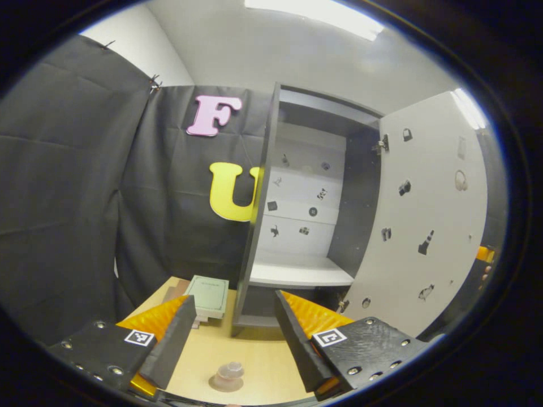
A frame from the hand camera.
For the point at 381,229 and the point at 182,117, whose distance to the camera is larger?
the point at 182,117
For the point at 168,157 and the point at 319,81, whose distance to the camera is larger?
the point at 319,81
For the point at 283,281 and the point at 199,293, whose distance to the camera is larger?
the point at 199,293
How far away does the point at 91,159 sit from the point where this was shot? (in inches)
20.3 inches
